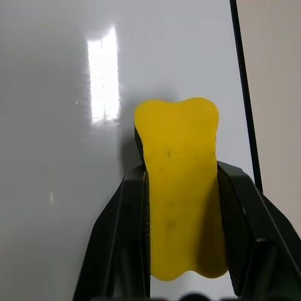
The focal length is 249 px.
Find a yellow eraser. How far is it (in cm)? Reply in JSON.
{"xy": [177, 194], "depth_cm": 8.6}
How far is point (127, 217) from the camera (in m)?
0.068
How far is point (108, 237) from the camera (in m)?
0.063
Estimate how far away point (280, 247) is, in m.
0.061
